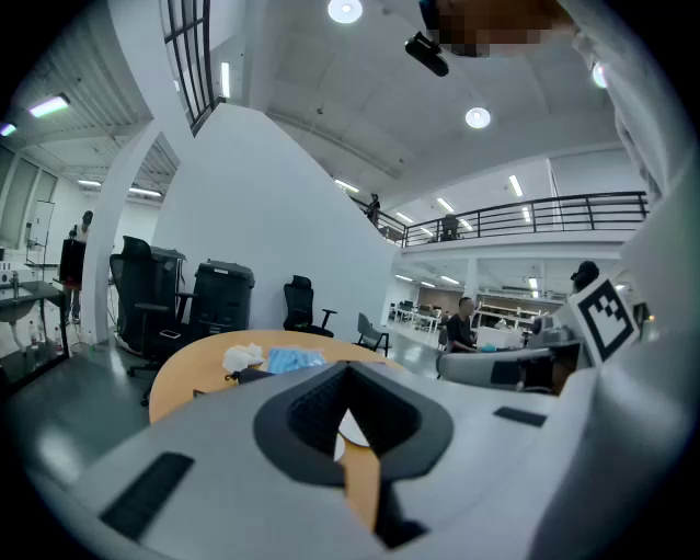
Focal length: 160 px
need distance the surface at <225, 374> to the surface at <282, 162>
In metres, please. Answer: 2.73
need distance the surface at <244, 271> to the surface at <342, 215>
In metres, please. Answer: 1.91
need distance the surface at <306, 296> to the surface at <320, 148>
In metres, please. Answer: 4.21
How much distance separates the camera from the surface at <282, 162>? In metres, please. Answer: 2.08
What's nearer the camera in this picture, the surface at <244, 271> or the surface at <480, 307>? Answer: surface at <244, 271>
